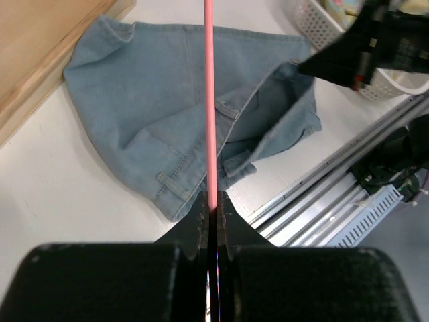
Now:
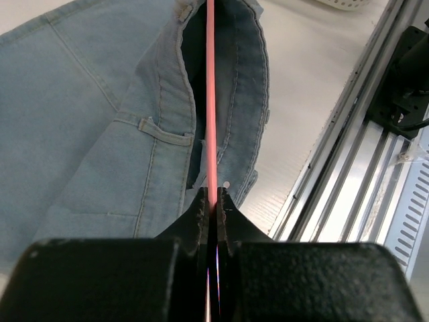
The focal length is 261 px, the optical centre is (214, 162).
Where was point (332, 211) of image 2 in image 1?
[302, 214]
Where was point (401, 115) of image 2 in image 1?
[370, 176]
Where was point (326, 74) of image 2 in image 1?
[335, 132]
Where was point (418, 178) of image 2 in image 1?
[364, 219]
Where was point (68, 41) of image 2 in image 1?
[189, 46]
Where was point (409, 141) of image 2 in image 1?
[368, 195]
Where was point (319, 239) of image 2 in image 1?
[288, 225]
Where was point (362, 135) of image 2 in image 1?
[341, 179]
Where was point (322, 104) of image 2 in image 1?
[324, 149]
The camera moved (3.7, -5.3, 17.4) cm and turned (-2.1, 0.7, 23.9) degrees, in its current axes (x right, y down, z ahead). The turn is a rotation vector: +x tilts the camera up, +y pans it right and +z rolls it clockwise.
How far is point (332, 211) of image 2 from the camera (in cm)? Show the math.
In image 1: (302, 214)
Lens distortion: small
With the camera's turn undone = (302, 214) rotated by (2.1, -0.7, -23.9) degrees = (310, 165)
Parallax in y = 165 - 211 = -46 px
Pixels from centre = 165 - 162 = 3 px
Depth = (focal length * move down - pixels from centre * move ahead) / parallax = (261 * (-5.3) - 3 * 17.4) / (-46) = (-1383.3 - 52.2) / (-46) = -1435.5 / (-46) = 31.2 cm
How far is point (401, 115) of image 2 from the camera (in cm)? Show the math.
In image 1: (370, 176)
Lens distortion: small
With the camera's turn undone = (370, 176) rotated by (2.1, -0.7, -23.9) degrees = (357, 103)
Parallax in x = 357 - 401 = -44 px
Pixels from centre = 357 - 214 = 143 px
Depth = (focal length * move right - pixels from centre * move ahead) / parallax = (261 * 3.7 - 143 * 17.4) / (-44) = (965.7 - 2488.2) / (-44) = -1522.5 / (-44) = 34.6 cm
